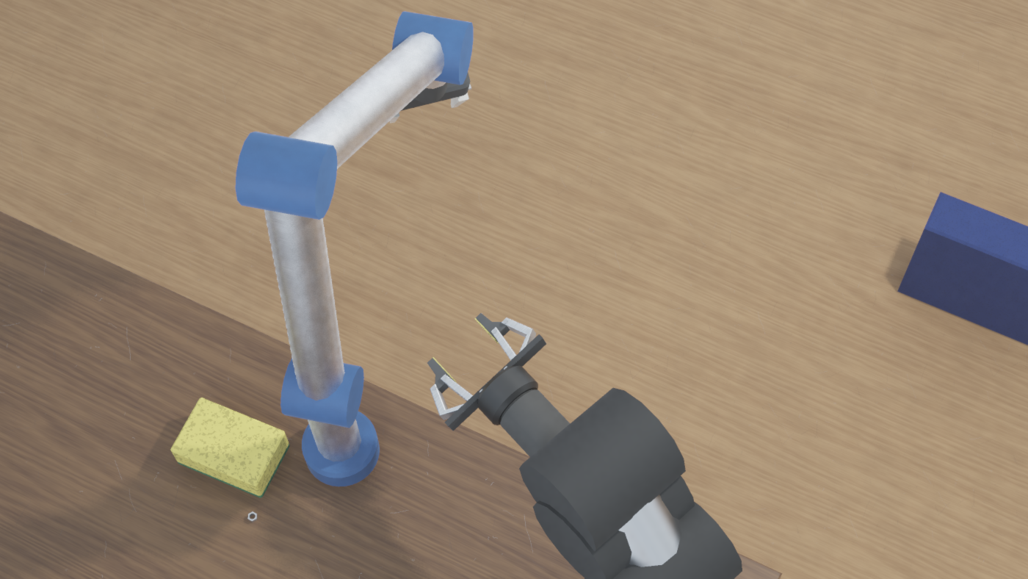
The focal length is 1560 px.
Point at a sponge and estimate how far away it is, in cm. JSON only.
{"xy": [230, 447], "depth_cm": 174.5}
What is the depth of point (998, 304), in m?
2.580
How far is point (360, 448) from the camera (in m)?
1.748
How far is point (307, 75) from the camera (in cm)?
293.4
